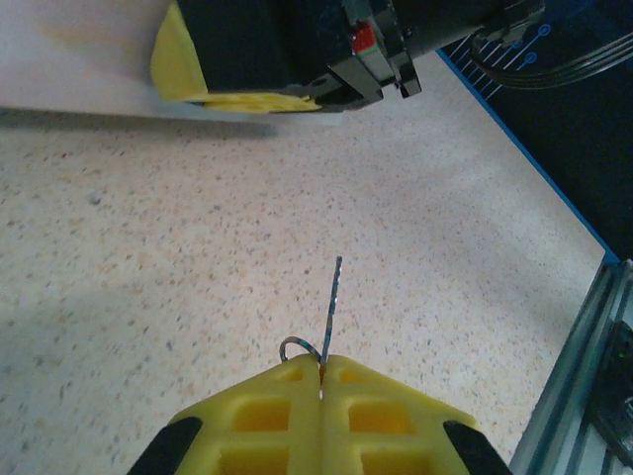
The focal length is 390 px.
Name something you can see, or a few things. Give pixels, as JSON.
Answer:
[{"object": "key", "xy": [332, 307]}, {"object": "small wire ring", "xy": [298, 346]}]

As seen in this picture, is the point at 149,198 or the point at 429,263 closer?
the point at 149,198

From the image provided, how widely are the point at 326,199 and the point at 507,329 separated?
0.684 feet

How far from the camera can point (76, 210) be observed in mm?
207

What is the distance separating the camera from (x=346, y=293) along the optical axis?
27.6 cm

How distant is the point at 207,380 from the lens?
0.643 feet

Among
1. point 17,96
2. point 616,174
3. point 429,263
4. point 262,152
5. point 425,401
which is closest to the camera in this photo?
point 425,401

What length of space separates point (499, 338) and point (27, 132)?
38.2cm

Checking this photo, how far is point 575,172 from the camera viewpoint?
65.2 cm

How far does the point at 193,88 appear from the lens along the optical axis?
0.146 metres

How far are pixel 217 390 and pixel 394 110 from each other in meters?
0.395

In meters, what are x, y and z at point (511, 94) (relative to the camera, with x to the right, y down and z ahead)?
(0.353, -0.257, 0.689)

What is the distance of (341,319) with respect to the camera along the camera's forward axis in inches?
10.31

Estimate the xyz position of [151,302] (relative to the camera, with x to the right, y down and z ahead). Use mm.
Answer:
(-87, 34, 202)

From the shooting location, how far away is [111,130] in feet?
0.805

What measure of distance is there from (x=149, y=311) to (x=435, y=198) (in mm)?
314

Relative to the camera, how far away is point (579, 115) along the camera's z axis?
629 mm

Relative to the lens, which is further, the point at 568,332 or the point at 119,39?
the point at 568,332
